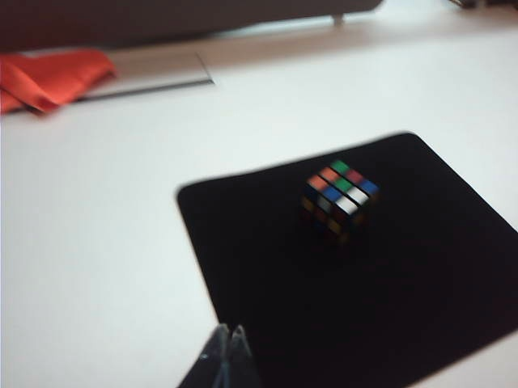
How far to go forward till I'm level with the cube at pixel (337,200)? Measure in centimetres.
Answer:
About 26.0cm
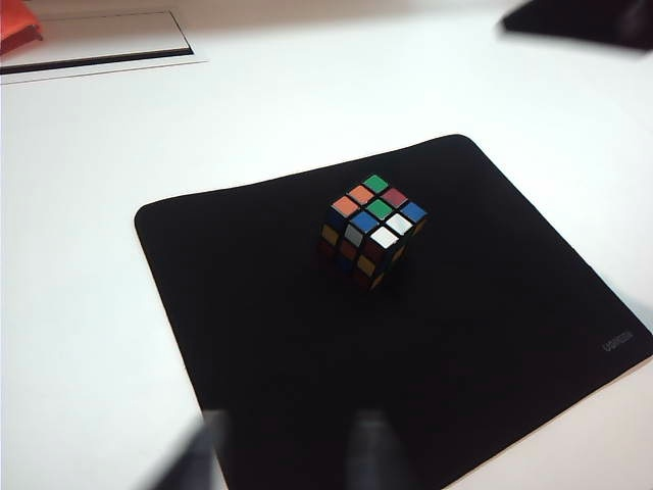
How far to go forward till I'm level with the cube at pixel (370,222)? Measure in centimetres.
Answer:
About 24.4cm
